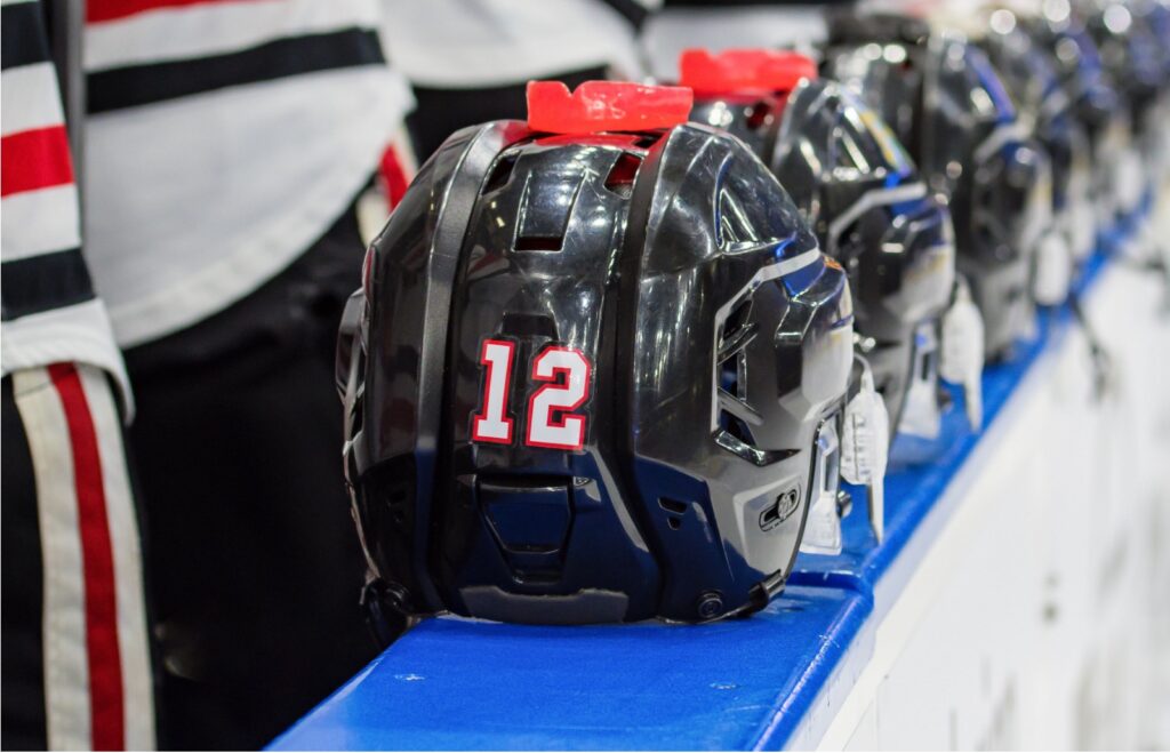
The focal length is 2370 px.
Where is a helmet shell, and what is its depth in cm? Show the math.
Location: (956, 152)
Edge pixels: (883, 14), (1031, 309)
Size in the image = sqrt((1031 - 883)**2 + (309 - 14)**2) = 330 px
Actual size ~ 23.2 cm
Depth = focal length * actual size / size in the image = 2370 * 23.2 / 330 = 166.6 cm
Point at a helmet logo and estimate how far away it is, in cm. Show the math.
Location: (541, 402)
Edge pixels: (483, 395), (587, 398)
Size in the image = sqrt((587 - 483)**2 + (398 - 395)**2) = 104 px
Actual size ~ 4.9 cm
Depth = focal length * actual size / size in the image = 2370 * 4.9 / 104 = 111.7 cm
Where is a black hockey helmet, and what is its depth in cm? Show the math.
Location: (591, 371)
Edge pixels: (512, 619), (680, 91)
Size in the image = sqrt((680 - 512)**2 + (619 - 91)**2) = 554 px
Actual size ~ 26.6 cm
Depth = focal length * actual size / size in the image = 2370 * 26.6 / 554 = 113.8 cm
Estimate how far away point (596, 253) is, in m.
1.126
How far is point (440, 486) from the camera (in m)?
1.139
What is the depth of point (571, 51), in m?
1.903
